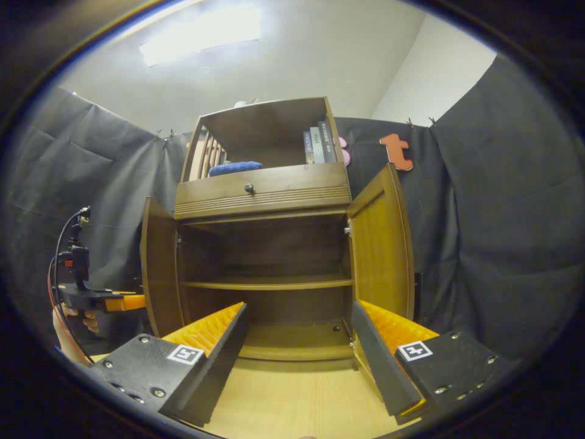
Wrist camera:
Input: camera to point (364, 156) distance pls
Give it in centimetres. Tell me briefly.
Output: Relative to the camera, point (364, 156) sits at a depth of 104.4 cm.
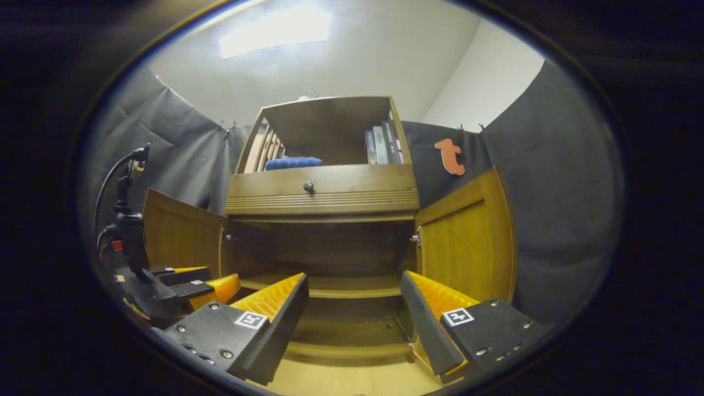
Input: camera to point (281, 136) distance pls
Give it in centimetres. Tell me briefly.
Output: Relative to the camera, point (281, 136) sits at a depth of 88.6 cm.
